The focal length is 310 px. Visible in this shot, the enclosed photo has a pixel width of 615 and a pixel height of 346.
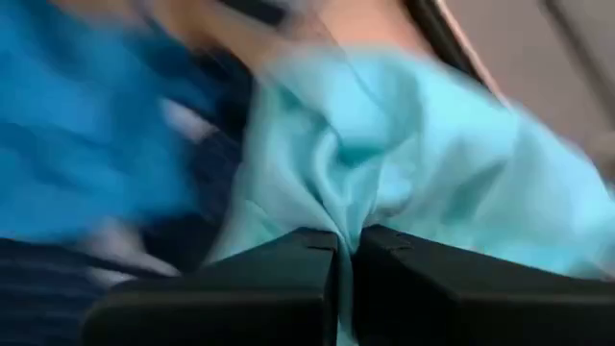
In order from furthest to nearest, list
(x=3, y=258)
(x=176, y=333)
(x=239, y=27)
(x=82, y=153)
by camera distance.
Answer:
(x=239, y=27) > (x=82, y=153) > (x=3, y=258) > (x=176, y=333)

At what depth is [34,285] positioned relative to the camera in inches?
8.01

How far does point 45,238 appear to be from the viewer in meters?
0.215

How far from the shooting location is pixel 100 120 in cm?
24.9

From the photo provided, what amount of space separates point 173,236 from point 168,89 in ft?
0.411

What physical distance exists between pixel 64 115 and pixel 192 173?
0.360ft

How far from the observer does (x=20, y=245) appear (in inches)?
8.19

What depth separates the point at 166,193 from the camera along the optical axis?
0.241 m

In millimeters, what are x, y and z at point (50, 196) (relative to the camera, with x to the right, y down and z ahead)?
(-189, 16, 224)

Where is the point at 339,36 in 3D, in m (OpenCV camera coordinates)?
(0.033, -0.150, 0.335)

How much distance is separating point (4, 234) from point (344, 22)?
34.5 centimetres

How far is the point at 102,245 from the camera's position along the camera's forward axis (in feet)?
0.735

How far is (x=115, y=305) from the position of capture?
0.037 meters

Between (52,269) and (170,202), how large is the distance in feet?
0.281

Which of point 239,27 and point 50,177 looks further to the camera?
point 239,27

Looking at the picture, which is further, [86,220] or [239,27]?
[239,27]

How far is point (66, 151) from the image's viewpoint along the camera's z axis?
0.778ft
